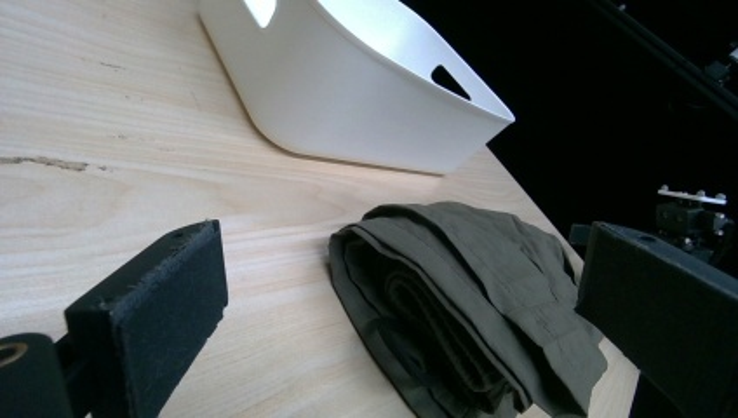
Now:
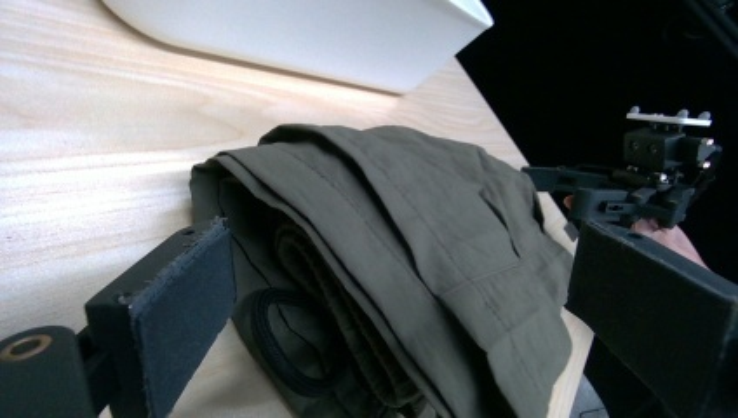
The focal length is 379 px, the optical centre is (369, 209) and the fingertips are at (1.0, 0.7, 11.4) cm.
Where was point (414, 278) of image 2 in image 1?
[487, 303]
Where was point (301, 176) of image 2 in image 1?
[406, 238]
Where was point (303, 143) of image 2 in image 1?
[399, 217]
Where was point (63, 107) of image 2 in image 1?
[251, 199]
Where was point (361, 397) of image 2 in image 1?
[450, 399]
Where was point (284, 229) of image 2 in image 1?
[395, 274]
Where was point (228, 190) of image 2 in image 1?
[351, 250]
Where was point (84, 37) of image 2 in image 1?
[252, 153]
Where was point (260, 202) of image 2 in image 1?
[381, 256]
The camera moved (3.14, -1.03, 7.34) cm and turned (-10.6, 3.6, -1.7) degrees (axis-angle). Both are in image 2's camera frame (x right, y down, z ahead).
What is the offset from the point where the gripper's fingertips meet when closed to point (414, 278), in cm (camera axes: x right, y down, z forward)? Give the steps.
In image 1: (487, 303)
Lens distortion: small
Corrected for the turn = (487, 303) rotated by (10.6, -3.6, 1.7) degrees = (457, 233)
Disparity in y = 233 − 278 = -45 px
Pixels from centre = 233 − 209 = 24 px
Depth = (focal length × move down − pixels from centre × move ahead) / disparity = (379 × (-1.03) − 24 × 7.34) / (-45) = (-390.37 − 176.16) / (-45) = -566.53 / (-45) = 12.6 cm
Right of the camera = (x − centre x) × depth / focal length = (414 − 369) × 12.6 / 379 = 1.5 cm
Down from the camera = (y − centre y) × depth / focal length = (278 − 209) × 12.6 / 379 = 2.3 cm
Offset = (right, down, depth) − fingertips = (1.5, 2.3, 12.6) − (1.0, 0.7, 11.4) = (0.5, 1.6, 1.2) cm
If I closed now, would that point be between the fingertips? no
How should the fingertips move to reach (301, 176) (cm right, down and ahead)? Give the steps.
In image 1: (406, 238)
Lens distortion: small
Corrected for the turn = (406, 238) rotated by (10.6, -3.6, 1.7) degrees = (382, 168)
Disparity in x = 382 − 301 = 81 px
Pixels from centre = 382 − 369 = 13 px
Depth = (focal length × move right − pixels from centre × move ahead) / disparity = (379 × 3.14 − 13 × 7.34) / 81 = (1190.06 − 95.42) / 81 = 1094.64 / 81 = 13.5 cm
Right of the camera = (x − centre x) × depth / focal length = (301 − 369) × 13.5 / 379 = -2.4 cm
Down from the camera = (y − centre y) × depth / focal length = (176 − 209) × 13.5 / 379 = -1.2 cm
Offset = (right, down, depth) − fingertips = (-2.4, -1.2, 13.5) − (1.0, 0.7, 11.4) = (-3.4, -1.9, 2.1) cm
If I closed now, would that point be between the fingertips? no
